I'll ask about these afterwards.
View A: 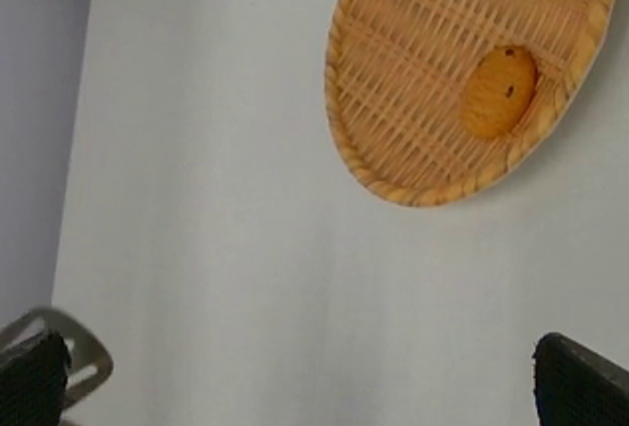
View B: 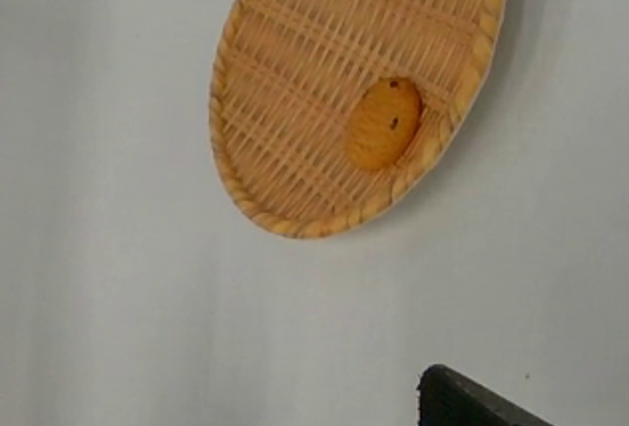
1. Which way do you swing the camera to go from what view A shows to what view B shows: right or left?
Right
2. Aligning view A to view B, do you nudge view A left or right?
Left
